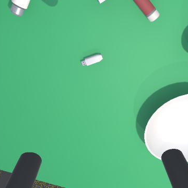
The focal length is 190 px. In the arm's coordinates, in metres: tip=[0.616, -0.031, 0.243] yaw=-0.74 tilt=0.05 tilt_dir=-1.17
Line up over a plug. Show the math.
Plug: at (92, 59)
Going straight down, the gripper lands at: (94, 59)
Offset right in the picture ≈ -0.003 m
Offset up in the picture ≈ -0.001 m
Picture right, in the arm's axes = (cos(yaw), sin(yaw)) = (cos(-0.74), sin(-0.74)) = (0.738, -0.674)
Picture up, in the arm's axes = (-sin(yaw), cos(yaw)) = (0.674, 0.738)
Move = offset right · picture right + offset up · picture up = -0.003 · (0.738, -0.674) + (-0.001) · (0.674, 0.738) = (-0.003, 0.001) m
New position = tip + move = (0.616, -0.031) + (-0.003, 0.001) = (0.613, -0.030) m
Distance to move = √((-0.003)² + 0.001²) = 0.003 m
Lined up already (within 0.02 m)? 0.003 < 0.02, so yes
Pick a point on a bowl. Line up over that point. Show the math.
Bowl: at (187, 126)
Going straight down, the gripper lands at: (94, 59)
Offset right in the picture ≈ 0.184 m
Offset up in the picture ≈ -0.147 m
Picture right, in the arm's axes = (cos(yaw), sin(yaw)) = (cos(-0.74), sin(-0.74)) = (0.738, -0.674)
Picture up, in the arm's axes = (-sin(yaw), cos(yaw)) = (0.674, 0.738)
Move = offset right · picture right + offset up · picture up = 0.184 · (0.738, -0.674) + (-0.147) · (0.674, 0.738) = (0.037, -0.233) m
New position = tip + move = (0.616, -0.031) + (0.037, -0.233) = (0.653, -0.264) m
Distance to move = √(0.037² + (-0.233)²) = 0.236 m
Lined up already (within 0.02 m)? 0.236 ≥ 0.02, so no
